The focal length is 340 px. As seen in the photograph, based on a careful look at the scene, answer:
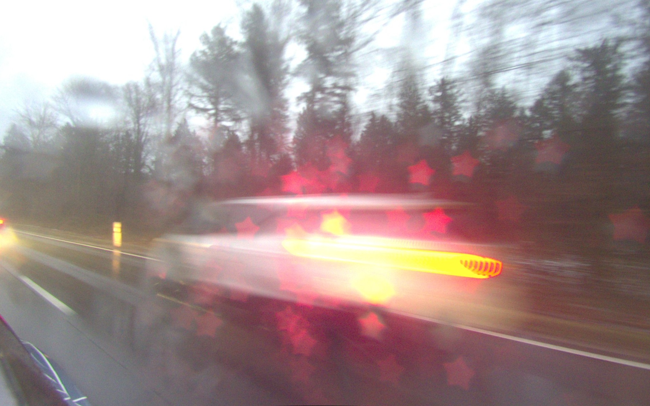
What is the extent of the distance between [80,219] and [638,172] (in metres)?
44.7

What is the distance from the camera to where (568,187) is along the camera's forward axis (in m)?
8.66

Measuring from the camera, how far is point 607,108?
920 cm

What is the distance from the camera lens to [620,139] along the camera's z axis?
878 centimetres

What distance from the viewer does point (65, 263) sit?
975 cm

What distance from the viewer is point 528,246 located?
7.43 feet

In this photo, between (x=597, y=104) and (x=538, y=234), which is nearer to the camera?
(x=538, y=234)

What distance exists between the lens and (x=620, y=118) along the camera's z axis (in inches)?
373

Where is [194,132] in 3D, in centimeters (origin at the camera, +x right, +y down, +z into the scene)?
(-1257, -672, 3377)

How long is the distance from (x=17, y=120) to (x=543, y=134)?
255 ft

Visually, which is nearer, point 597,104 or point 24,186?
point 597,104

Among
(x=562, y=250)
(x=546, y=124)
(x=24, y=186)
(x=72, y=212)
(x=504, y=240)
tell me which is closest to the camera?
(x=562, y=250)

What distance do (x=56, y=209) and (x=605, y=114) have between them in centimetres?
5409

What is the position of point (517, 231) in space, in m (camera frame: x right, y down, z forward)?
(1.38, 0.20, 2.35)

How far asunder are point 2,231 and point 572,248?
3454 cm

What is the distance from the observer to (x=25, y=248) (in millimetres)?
14018

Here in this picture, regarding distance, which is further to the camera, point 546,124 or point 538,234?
point 546,124

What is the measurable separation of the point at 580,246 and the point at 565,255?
99 millimetres

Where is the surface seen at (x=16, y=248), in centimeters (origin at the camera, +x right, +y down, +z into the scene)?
(-1255, 189, 1396)

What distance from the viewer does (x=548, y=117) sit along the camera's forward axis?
11.3m

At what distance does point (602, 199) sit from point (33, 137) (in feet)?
256

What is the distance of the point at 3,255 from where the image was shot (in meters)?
11.5

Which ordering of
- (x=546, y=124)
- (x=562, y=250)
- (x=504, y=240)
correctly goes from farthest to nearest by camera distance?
(x=546, y=124), (x=504, y=240), (x=562, y=250)
